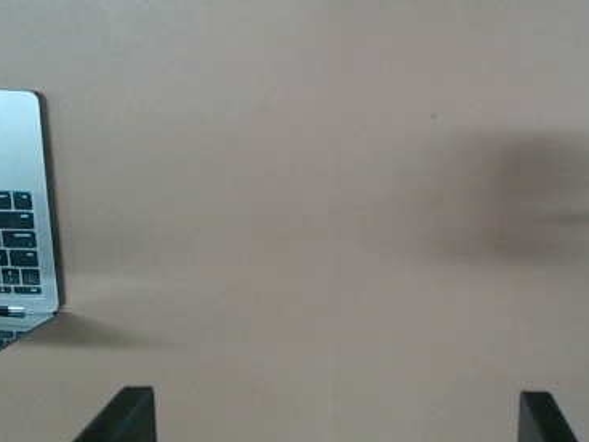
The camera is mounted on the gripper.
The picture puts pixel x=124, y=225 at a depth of 60.7 cm.
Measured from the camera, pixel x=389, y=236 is 57.4 cm away.
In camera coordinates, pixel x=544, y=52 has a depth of 50.8 cm.
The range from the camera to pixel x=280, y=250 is 59.3 cm.
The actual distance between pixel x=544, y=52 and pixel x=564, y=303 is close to 23.8 cm.
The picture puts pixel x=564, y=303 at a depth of 56.8 cm.
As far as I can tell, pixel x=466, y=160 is 54.5 cm from the camera.
